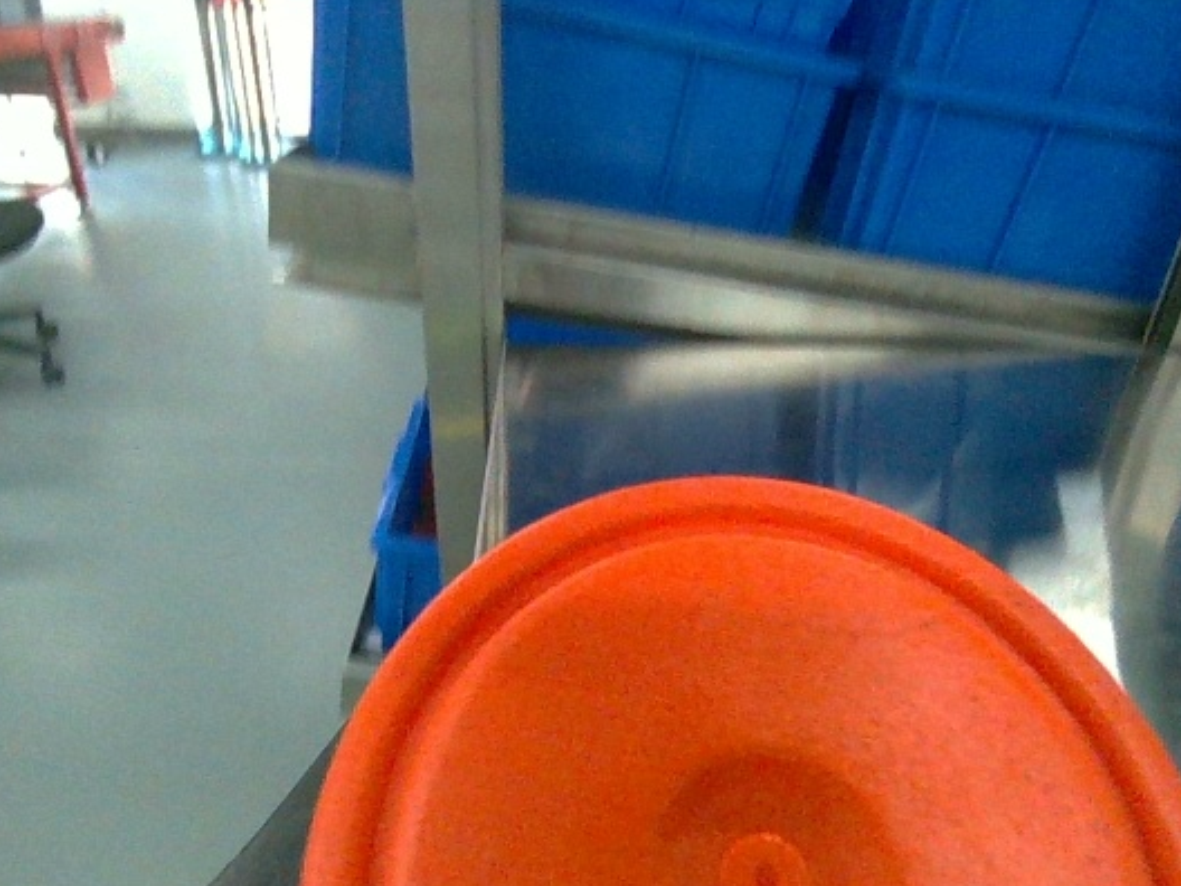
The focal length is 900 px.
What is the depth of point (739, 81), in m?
0.78
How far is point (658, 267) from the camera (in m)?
0.73
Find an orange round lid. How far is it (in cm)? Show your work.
Location: (759, 757)
Endpoints: (345, 728), (1150, 728)
Size in pixels = 1150 - 345 = 805 px
Real size: about 6.8 cm
Depth = focal length * real size / size in pixels = 900 * 6.8 / 805 = 7.6 cm
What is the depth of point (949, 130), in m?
0.74
